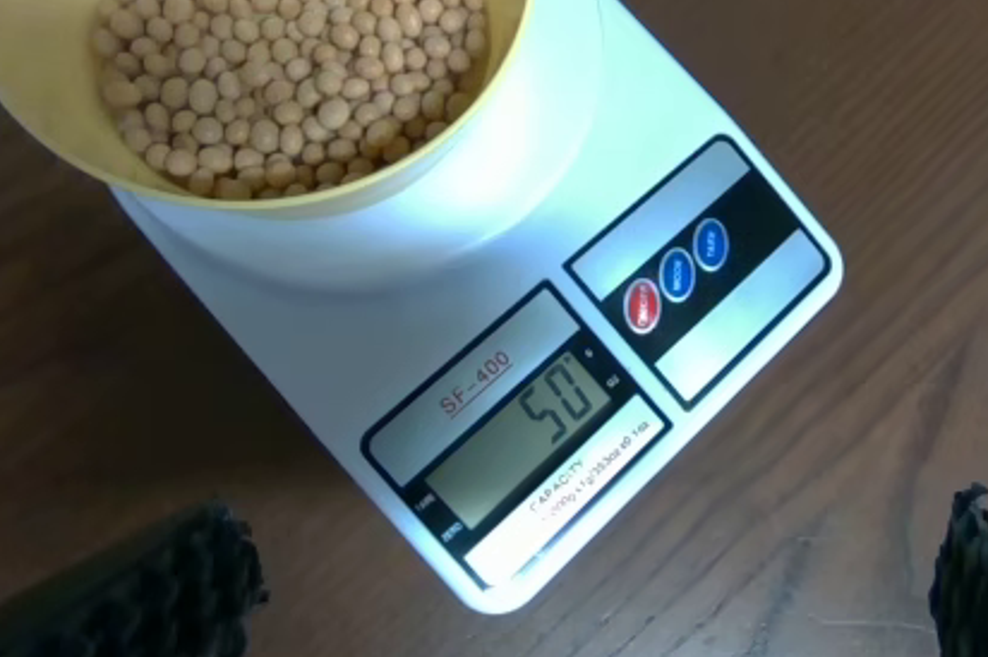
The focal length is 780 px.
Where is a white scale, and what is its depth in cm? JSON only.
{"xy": [504, 351], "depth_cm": 21.6}
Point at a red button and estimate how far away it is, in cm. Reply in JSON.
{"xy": [641, 298], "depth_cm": 22.8}
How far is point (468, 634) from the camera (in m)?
0.215
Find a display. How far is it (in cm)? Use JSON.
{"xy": [557, 406], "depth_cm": 21.7}
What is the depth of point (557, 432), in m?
0.215
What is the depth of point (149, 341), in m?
0.220
